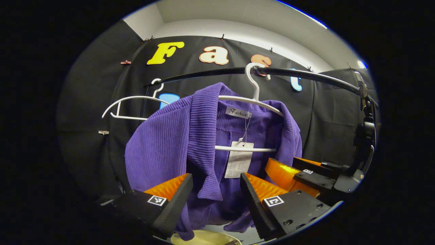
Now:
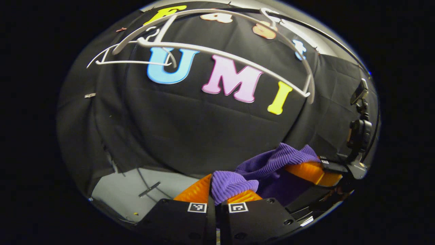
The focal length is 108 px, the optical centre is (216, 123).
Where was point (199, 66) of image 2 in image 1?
hidden
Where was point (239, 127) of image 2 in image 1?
hidden
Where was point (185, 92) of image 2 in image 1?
hidden
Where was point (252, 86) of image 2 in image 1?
hidden
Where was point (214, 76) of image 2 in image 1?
hidden
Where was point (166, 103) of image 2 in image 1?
hidden
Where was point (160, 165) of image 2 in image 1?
hidden
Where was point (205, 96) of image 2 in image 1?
hidden
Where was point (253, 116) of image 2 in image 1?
hidden
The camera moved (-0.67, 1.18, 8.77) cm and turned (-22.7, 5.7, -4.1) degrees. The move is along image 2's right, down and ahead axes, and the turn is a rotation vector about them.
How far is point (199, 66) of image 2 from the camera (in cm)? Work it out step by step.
Match in image 1: hidden, so can't triangulate
Depth by eye ≈ 44.1 cm
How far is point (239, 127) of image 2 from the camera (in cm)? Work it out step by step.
Match in image 1: hidden, so can't triangulate
Depth by eye ≈ 57.8 cm
